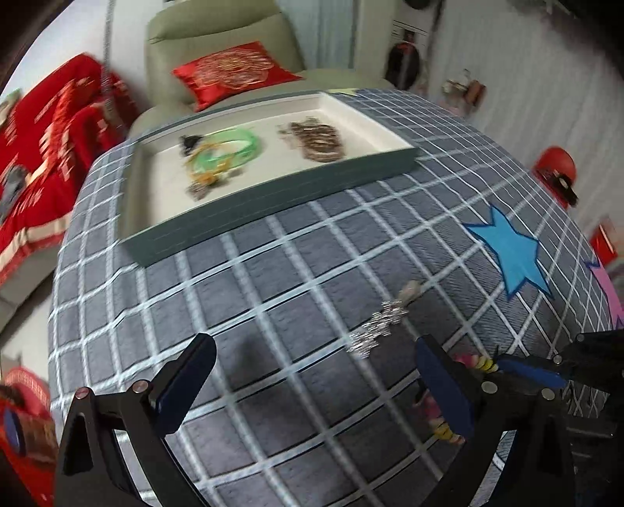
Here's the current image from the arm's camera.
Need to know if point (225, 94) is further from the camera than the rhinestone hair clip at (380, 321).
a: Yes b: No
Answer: a
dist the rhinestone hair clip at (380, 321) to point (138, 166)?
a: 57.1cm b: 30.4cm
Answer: b
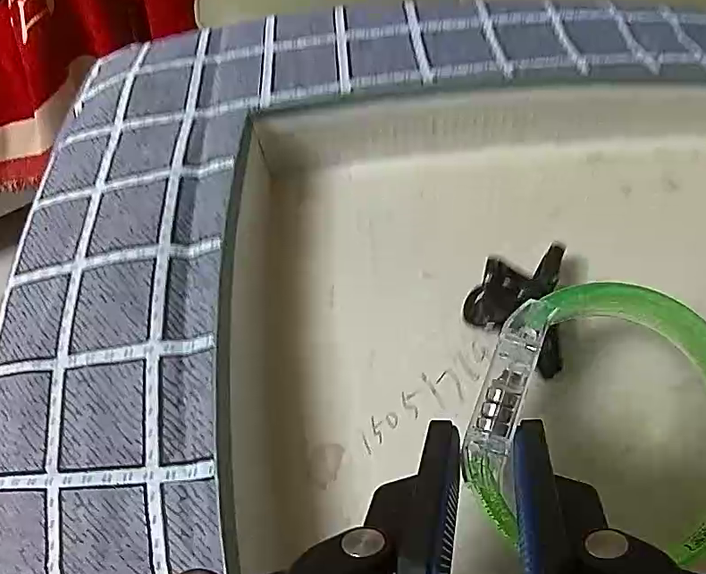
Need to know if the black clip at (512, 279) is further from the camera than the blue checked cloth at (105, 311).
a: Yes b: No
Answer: b
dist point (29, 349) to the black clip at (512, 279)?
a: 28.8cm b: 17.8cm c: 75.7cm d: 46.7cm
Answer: b
